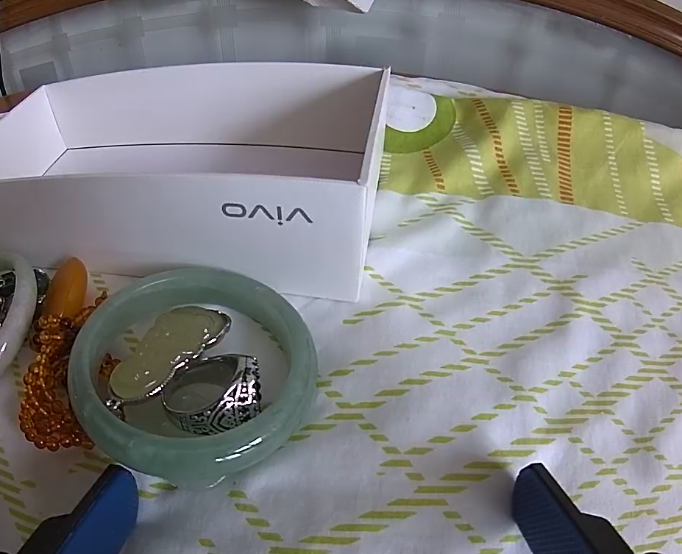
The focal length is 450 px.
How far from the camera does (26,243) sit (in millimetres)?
149

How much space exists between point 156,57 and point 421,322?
40.2cm

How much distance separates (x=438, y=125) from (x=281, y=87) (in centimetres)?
8.3

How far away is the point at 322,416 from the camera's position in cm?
12.0

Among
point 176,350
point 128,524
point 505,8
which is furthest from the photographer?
point 505,8

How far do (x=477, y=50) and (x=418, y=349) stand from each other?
330mm

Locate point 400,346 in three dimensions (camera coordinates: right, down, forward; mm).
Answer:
(18, 21, 137)

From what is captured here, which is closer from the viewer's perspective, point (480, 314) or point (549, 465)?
point (549, 465)

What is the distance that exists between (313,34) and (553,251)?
308 mm

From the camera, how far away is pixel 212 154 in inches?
8.33

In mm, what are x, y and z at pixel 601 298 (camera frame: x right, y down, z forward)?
(101, 5, 155)

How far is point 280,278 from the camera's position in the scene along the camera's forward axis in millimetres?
145

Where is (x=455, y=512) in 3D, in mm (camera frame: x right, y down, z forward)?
(30, 58, 101)

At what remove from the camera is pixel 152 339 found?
125mm

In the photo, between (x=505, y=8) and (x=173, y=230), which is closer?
(x=173, y=230)

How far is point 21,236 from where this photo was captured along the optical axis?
14.6cm

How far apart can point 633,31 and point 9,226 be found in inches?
16.63

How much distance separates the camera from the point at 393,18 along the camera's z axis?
348 millimetres

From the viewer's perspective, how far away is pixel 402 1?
33.5 cm

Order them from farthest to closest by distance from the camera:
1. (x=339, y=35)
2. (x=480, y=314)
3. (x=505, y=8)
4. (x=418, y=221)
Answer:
(x=339, y=35) > (x=505, y=8) > (x=418, y=221) > (x=480, y=314)

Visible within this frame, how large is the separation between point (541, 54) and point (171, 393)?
1.307 ft

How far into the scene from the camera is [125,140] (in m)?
0.22

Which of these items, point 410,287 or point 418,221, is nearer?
point 410,287
